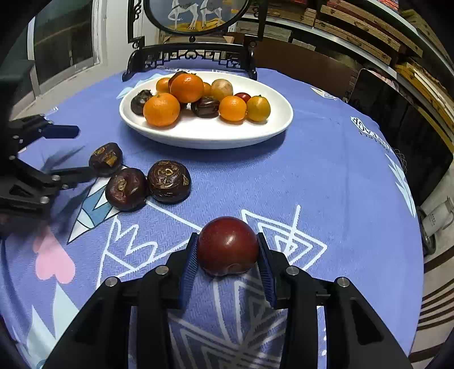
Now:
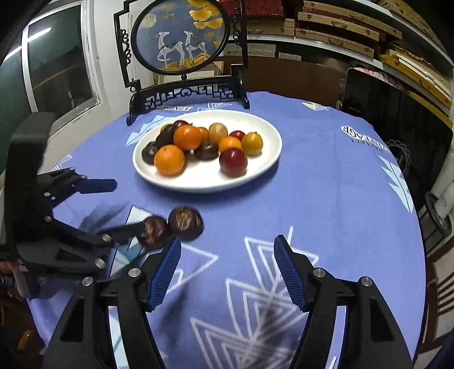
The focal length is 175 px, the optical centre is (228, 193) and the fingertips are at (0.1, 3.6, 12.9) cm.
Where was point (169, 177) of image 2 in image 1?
[158, 128]
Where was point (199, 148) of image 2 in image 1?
[198, 102]
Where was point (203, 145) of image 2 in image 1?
[203, 100]
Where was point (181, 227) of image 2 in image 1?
[163, 184]
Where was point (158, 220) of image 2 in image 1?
[135, 174]
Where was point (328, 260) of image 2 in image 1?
[337, 251]
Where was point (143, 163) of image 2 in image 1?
[130, 113]
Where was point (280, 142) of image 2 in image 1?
[291, 112]
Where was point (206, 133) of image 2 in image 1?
[208, 88]
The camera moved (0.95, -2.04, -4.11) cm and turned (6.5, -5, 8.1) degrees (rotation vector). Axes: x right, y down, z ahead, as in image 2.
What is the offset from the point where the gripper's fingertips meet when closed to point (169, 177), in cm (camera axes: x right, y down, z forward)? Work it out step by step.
Match in image 1: (158, 128)
Lens distortion: too large to triangulate
Depth by eye ≈ 25.1 cm
Right of the camera ≈ -8.8 cm
Down from the camera ≈ -2.3 cm
From the fingertips = (right, down, depth) - fingertips = (-8.8, -2.3, 25.1) - (0.1, 3.6, 12.9) = (-8.9, -5.9, 12.2) cm
Is that point where the fingertips would close? no
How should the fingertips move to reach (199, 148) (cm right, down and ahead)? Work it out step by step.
Match in image 1: (198, 102)
Lens distortion: too large to triangulate
Depth by eye ≈ 26.8 cm
Right of the camera ≈ -4.6 cm
Down from the camera ≈ -7.1 cm
From the fingertips = (right, down, depth) - fingertips = (-4.6, -7.1, 26.8) - (0.1, 3.6, 12.9) = (-4.7, -10.7, 13.9) cm
Is that point where the fingertips would close? no
